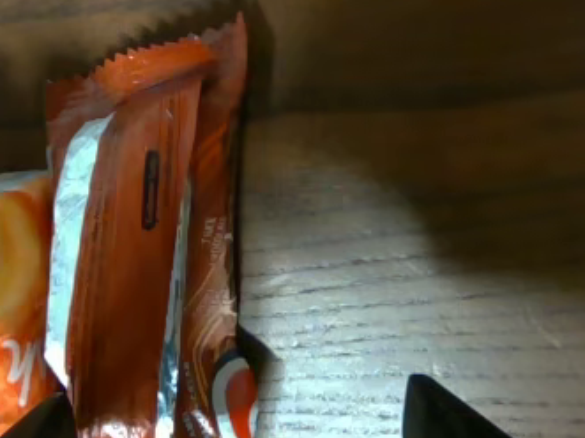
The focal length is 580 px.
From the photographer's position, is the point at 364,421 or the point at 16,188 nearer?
the point at 16,188

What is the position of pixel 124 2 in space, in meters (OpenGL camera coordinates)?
(-0.037, 0.047, -0.122)

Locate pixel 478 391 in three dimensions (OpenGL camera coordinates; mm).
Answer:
(38, -36, -124)

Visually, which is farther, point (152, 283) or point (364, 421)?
point (364, 421)

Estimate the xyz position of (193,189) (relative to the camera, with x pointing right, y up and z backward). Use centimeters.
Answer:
(-2.0, 0.6, -11.2)

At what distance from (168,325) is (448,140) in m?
0.06

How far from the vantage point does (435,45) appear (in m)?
0.11

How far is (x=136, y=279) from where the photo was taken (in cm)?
10.2

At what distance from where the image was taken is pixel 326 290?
0.415 feet

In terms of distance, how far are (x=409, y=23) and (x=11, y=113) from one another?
9.4 centimetres

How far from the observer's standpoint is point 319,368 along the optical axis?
0.13 m

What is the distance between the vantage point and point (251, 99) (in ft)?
0.40

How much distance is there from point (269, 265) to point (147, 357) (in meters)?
0.04

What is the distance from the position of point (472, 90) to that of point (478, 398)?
0.207 feet

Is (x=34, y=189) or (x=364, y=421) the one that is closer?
(x=34, y=189)

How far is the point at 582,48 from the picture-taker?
0.11 m

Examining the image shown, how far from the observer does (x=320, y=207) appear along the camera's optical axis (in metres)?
0.12

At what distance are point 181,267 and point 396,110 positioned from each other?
0.05 metres

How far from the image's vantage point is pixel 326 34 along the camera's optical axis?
116 mm

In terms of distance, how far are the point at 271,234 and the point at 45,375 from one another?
0.05m

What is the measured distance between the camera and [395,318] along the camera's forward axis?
0.12m
